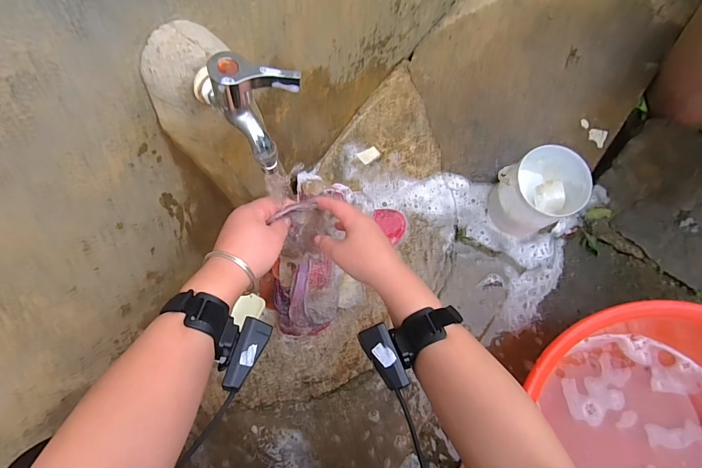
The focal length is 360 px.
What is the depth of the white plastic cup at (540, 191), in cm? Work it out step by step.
Opposite edges: (487, 213), (588, 165)
Physical span ≈ 20.7 cm
Span in pixels = sqrt((588 - 487)^2 + (213 - 165)^2) = 112 px
Depth = focal length * physical span / span in pixels = 360 * 20.7 / 112 = 66.5 cm
